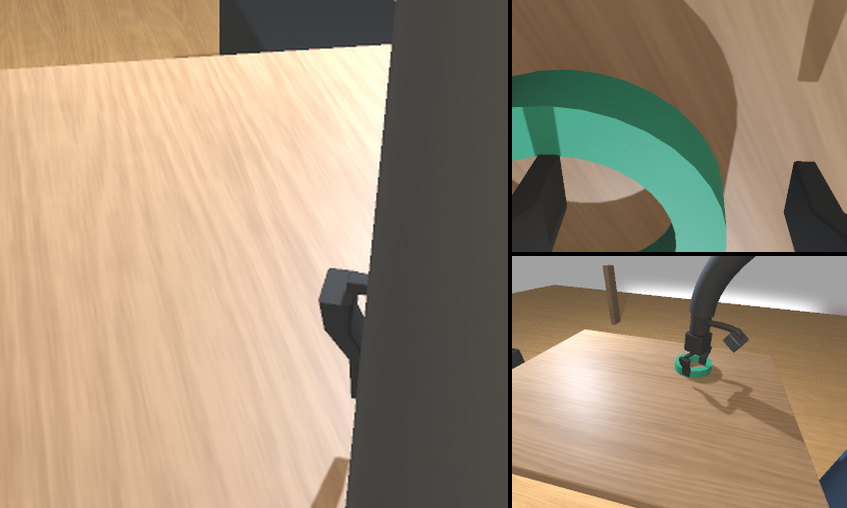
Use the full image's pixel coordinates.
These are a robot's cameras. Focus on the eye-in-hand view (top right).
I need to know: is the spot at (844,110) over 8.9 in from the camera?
no
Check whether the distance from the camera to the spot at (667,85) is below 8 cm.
no
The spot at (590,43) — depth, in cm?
about 13.9 cm
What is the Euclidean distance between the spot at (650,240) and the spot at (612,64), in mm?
about 83 mm
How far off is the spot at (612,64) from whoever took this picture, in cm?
about 14.3 cm
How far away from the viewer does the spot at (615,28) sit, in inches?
about 5.4 in
